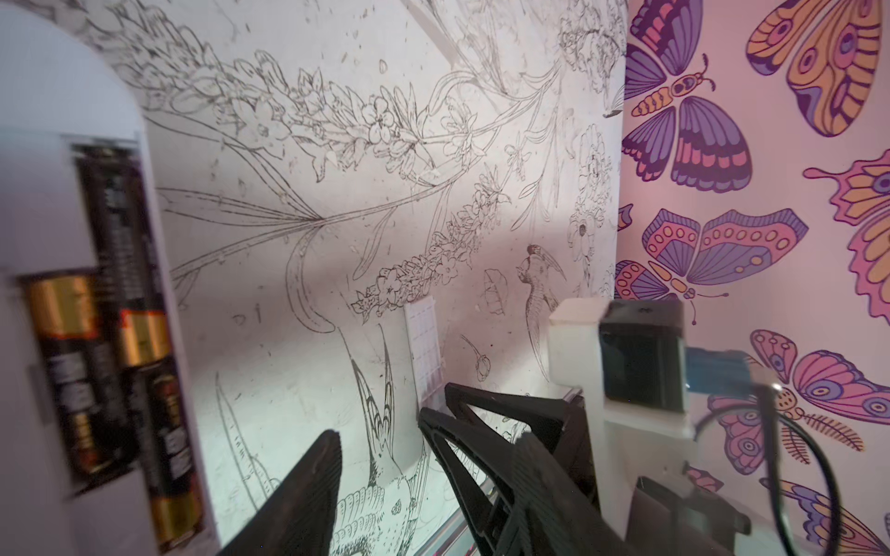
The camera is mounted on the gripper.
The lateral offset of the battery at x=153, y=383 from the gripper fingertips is 6.6 centimetres left.
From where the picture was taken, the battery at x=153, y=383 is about 7.5 centimetres away.
